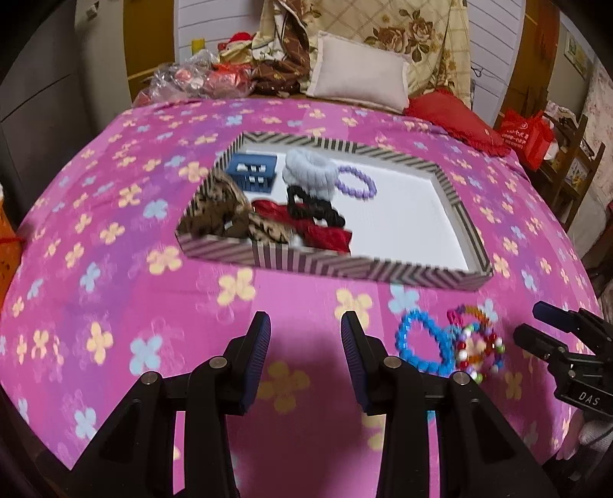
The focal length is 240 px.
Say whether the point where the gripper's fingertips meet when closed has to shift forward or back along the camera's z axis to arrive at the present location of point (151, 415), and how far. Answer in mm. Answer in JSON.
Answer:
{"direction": "back", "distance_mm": 83}

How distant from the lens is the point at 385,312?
204 millimetres

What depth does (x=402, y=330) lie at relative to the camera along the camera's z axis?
7.44 inches

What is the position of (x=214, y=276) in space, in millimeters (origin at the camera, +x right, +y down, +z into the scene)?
(-88, 18, 212)

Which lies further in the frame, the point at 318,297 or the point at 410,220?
the point at 410,220

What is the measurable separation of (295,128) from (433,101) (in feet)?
2.06

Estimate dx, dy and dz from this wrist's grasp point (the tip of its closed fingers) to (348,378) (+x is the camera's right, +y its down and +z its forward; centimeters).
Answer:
(3.3, 6.0, 3.6)

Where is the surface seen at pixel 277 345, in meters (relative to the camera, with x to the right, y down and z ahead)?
(-0.023, 0.070, 0.179)

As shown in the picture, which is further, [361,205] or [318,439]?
[361,205]

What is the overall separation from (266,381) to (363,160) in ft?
1.10

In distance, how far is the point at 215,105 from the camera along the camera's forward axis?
547 millimetres

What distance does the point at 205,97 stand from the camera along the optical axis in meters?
0.62

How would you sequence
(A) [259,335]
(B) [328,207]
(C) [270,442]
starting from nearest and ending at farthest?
1. (A) [259,335]
2. (C) [270,442]
3. (B) [328,207]

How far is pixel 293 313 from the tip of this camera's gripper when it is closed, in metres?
0.07

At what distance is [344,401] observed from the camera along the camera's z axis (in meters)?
0.15

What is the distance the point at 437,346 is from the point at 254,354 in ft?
0.59

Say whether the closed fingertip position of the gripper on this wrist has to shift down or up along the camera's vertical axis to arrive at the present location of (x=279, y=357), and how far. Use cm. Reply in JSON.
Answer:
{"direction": "down", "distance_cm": 4.4}

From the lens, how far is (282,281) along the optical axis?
0.22m

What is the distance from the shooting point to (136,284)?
195mm

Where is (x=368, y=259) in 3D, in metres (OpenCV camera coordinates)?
(0.051, 0.002, 0.192)

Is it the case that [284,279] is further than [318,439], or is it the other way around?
[284,279]

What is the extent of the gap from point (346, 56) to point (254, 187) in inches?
33.79

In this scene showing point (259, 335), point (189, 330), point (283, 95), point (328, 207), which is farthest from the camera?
point (283, 95)

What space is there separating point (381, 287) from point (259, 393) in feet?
0.48

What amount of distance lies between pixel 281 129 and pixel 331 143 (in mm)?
155

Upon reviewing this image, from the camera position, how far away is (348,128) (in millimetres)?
422

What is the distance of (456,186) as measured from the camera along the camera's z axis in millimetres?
367
